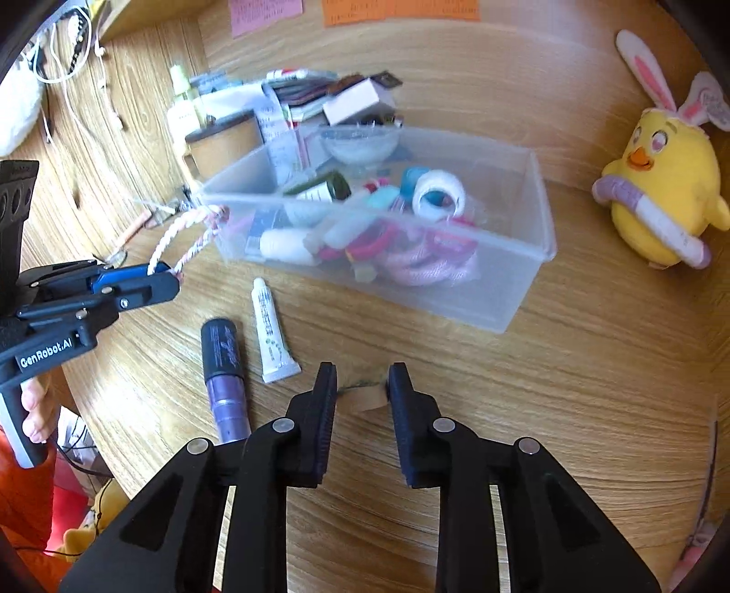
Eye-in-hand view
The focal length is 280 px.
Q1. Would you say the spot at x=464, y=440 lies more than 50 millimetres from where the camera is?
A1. yes

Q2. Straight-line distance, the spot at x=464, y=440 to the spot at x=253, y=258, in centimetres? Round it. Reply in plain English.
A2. The real-world distance between the spot at x=464, y=440 and the spot at x=253, y=258 is approximately 22 centimetres.

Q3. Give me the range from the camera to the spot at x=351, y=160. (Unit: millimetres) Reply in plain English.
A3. In this image, the depth of the spot at x=351, y=160 is roughly 297 millimetres.

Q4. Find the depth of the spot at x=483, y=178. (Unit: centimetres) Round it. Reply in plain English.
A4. In camera coordinates, the spot at x=483, y=178 has a depth of 23 centimetres.

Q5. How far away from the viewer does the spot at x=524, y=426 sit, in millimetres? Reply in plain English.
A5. The z-distance from the camera to the spot at x=524, y=426 is 126 millimetres.

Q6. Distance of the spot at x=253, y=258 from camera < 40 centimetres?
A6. yes

